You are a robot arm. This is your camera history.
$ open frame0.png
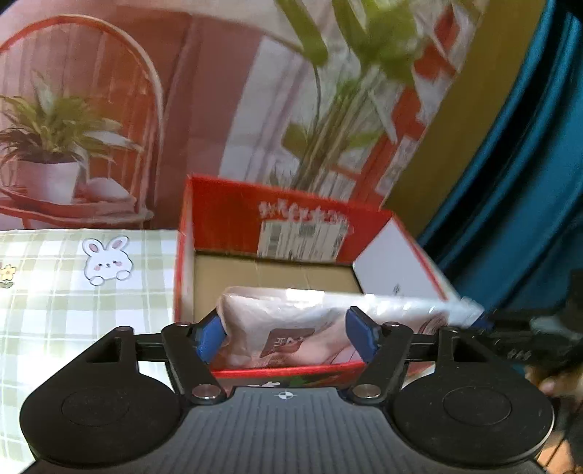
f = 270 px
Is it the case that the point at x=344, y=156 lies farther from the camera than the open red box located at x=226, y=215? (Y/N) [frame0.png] Y
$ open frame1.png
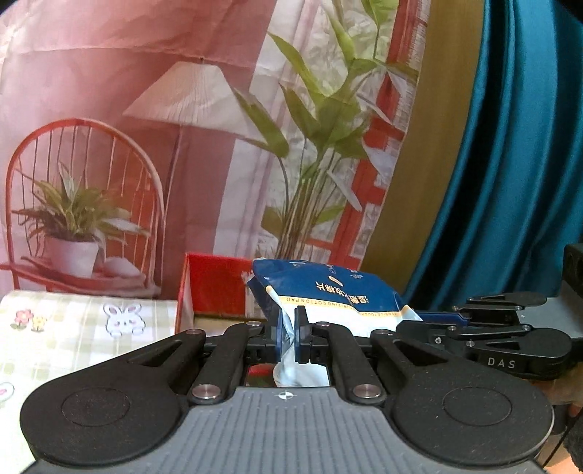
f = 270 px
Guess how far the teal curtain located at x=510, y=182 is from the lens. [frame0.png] about 54.5 cm
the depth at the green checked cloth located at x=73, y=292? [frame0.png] about 25.7 cm
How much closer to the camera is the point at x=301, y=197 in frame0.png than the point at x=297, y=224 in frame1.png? 26.2 cm
